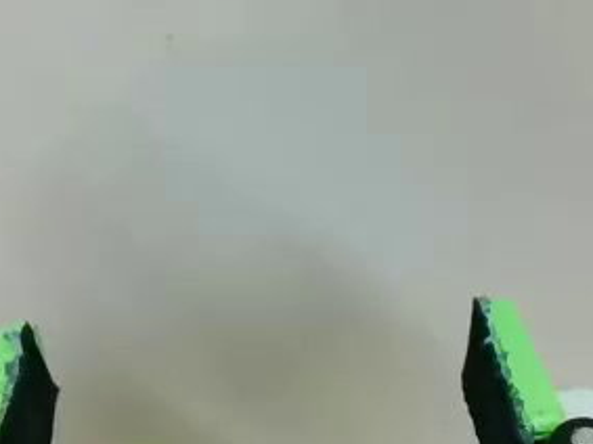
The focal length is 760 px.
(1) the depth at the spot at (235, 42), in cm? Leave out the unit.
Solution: 24.6
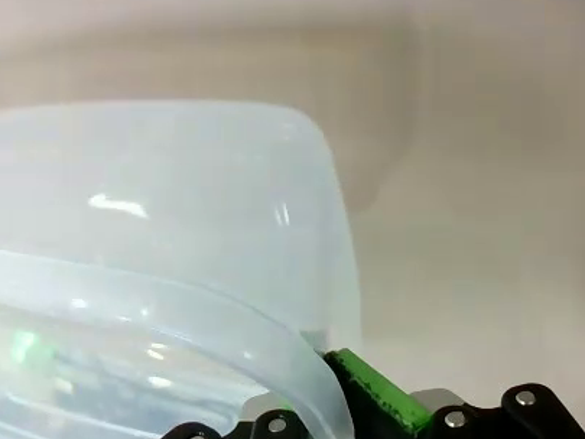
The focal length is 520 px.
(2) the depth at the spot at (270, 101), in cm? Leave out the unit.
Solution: 27.6
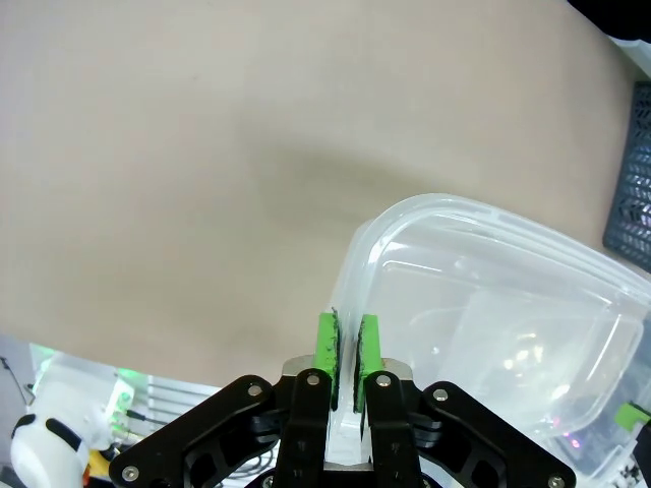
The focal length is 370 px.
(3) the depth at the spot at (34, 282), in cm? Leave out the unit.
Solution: 33.8
